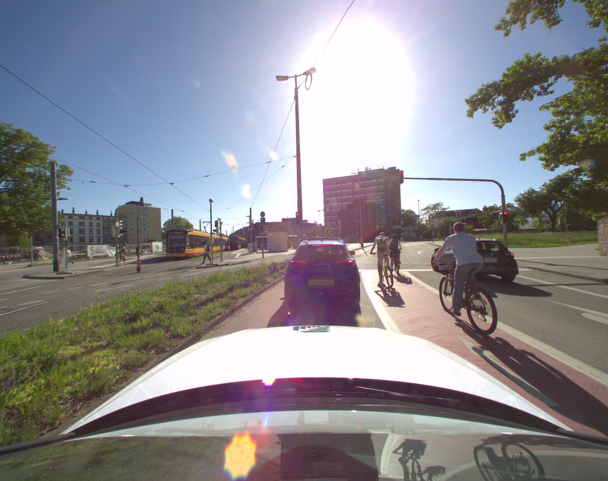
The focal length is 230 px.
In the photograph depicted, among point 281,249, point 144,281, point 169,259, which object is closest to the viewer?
point 144,281

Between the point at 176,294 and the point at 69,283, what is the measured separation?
30.5 ft

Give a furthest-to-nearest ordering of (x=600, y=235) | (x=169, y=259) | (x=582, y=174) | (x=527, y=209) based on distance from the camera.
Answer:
(x=527, y=209) > (x=169, y=259) > (x=600, y=235) > (x=582, y=174)

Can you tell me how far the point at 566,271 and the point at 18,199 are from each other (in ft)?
213

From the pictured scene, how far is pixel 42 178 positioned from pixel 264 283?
174 feet

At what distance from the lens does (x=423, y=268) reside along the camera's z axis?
1147cm

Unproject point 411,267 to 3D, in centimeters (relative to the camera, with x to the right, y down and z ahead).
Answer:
(527, 145, 1167)

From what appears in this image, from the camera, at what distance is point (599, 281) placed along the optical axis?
25.0 ft

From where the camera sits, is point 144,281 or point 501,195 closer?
point 144,281

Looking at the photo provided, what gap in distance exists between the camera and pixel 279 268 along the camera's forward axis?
10382 mm

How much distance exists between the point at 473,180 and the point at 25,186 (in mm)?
61598

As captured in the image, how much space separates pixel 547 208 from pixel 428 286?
53.6 m

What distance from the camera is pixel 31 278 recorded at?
12.8 meters

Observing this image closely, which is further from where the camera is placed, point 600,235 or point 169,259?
point 169,259

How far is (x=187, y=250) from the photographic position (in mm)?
24861

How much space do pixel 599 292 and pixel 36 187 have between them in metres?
65.2

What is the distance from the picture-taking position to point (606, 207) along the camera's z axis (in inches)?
468

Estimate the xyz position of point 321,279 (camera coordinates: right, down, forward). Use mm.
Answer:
(292, 886, 5091)

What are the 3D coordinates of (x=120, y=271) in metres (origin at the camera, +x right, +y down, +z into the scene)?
(-12.65, 2.13, 15.34)

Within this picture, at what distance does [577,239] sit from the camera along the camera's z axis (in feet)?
86.4

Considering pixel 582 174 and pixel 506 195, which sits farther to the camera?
pixel 506 195

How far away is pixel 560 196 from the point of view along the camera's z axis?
13106 millimetres

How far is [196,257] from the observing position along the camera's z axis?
2651 cm
